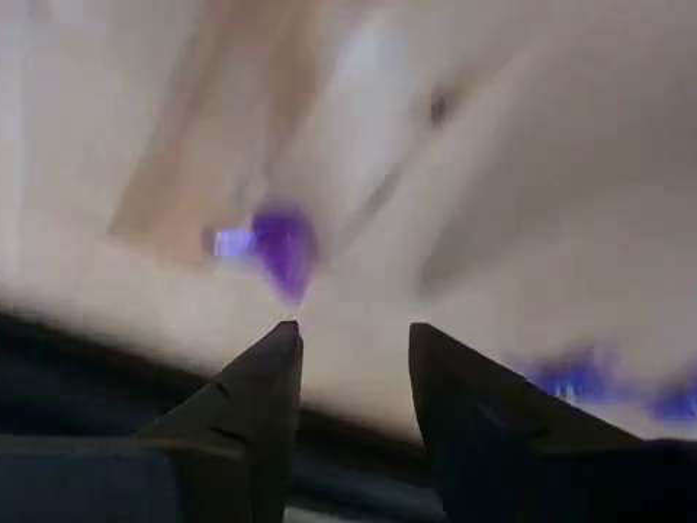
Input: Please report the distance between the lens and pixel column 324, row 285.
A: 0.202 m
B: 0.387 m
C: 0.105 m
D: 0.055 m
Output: C: 0.105 m
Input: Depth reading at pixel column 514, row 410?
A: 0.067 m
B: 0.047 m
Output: A: 0.067 m
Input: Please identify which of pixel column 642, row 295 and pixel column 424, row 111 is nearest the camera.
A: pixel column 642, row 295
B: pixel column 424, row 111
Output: B: pixel column 424, row 111
